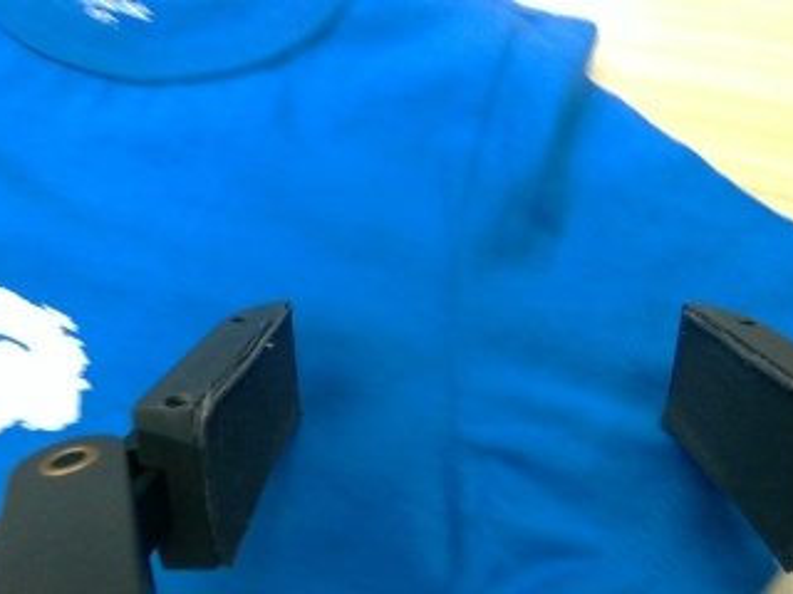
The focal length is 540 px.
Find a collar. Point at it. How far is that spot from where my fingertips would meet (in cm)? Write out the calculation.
Where the fingertips would meet: at (475, 328), depth ≈ 11.2 cm
Collar: at (154, 30), depth ≈ 15.9 cm
Forward = object depth - fingertip depth = 15.9 - 11.2 = 4.7 cm
Right of the fingertips ≈ -9.2 cm
Down from the fingertips ≈ -8.6 cm
Total distance = √(forward² + right² + down²) = √(4.7² + (-9.2)² + (-8.6)²) = 13.4 cm
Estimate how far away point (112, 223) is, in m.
0.114
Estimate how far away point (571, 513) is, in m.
0.085
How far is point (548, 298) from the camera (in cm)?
10.1
